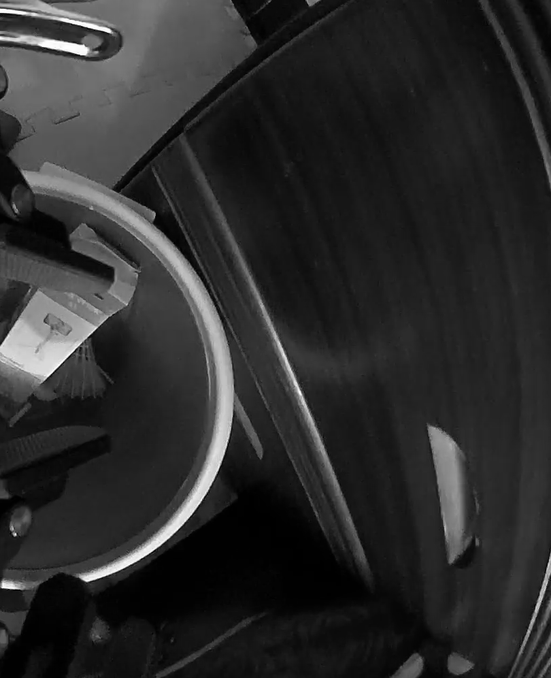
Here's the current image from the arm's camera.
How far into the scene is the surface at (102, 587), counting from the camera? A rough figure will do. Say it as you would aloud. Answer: Eighteen inches.
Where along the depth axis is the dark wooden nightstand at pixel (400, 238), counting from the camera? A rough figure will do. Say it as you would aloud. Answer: Five inches.
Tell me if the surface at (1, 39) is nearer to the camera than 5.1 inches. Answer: Yep.
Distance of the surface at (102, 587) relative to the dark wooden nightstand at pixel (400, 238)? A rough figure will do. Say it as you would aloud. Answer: Twenty-three inches.
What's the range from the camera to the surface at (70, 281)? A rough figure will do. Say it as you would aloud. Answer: Four inches.
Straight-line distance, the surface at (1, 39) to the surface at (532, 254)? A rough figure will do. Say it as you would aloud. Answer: Five inches.
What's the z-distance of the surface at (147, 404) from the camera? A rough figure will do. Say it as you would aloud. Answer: Thirteen inches.
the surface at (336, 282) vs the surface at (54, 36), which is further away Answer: The surface at (336, 282).
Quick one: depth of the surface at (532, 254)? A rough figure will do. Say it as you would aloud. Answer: Four inches.
